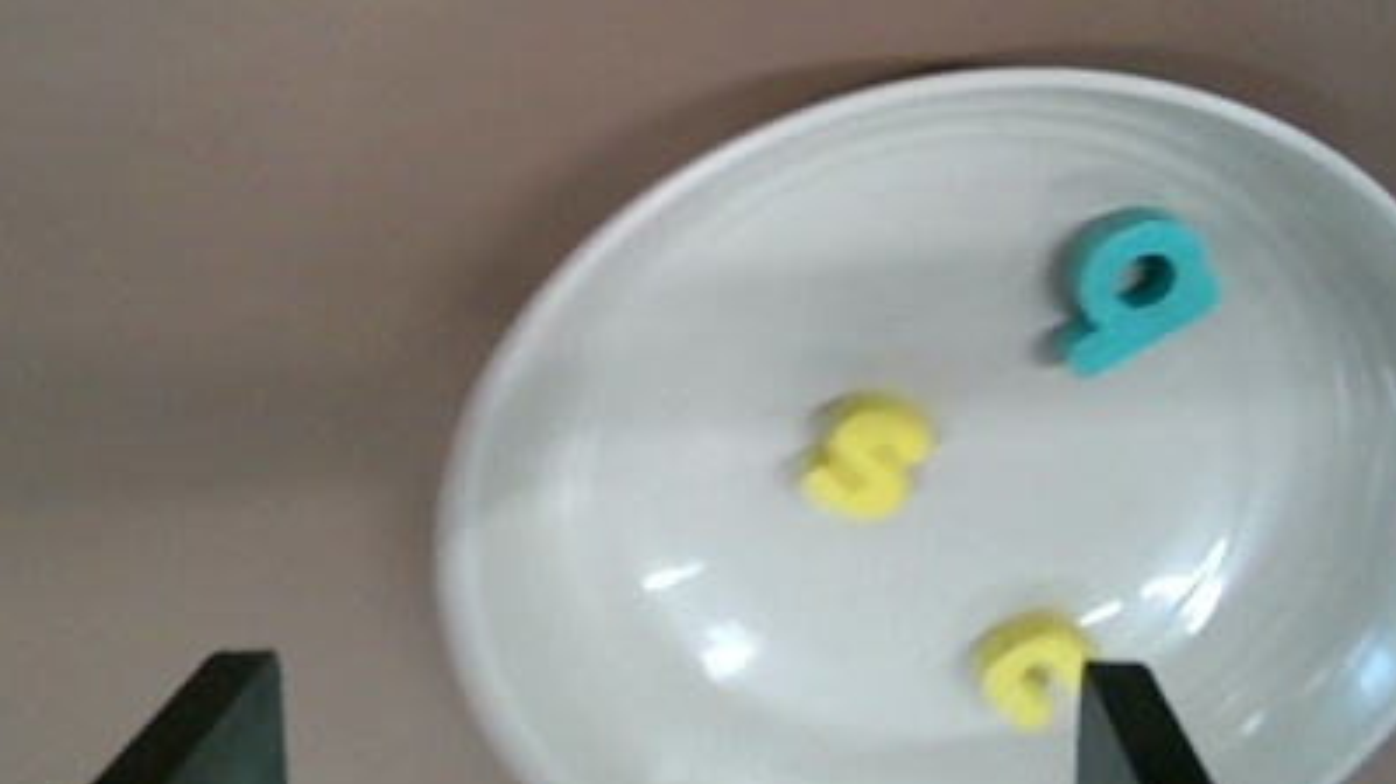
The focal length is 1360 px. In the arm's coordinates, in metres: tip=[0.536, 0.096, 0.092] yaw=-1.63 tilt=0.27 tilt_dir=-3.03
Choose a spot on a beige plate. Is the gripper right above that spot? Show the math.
Beige plate: at (603, 407)
Where the gripper would land: (692, 329)
Error right in the picture ≈ -0.017 m
Error up in the picture ≈ -0.015 m
Picture right, in the arm's axes = (cos(yaw), sin(yaw)) = (cos(-1.63), sin(-1.63)) = (-0.059, -0.998)
Picture up, in the arm's axes = (-sin(yaw), cos(yaw)) = (0.998, -0.059)
Move = error right · picture right + error up · picture up = -0.017 · (-0.059, -0.998) + (-0.015) · (0.998, -0.059) = (-0.014, 0.018) m
Goal = tip + move = (0.536, 0.096) + (-0.014, 0.018) = (0.522, 0.114) m
Distance to move = √((-0.014)² + 0.018²) = 0.023 m
Lined up (within 0.02 m)? 0.023 ≥ 0.02, so no
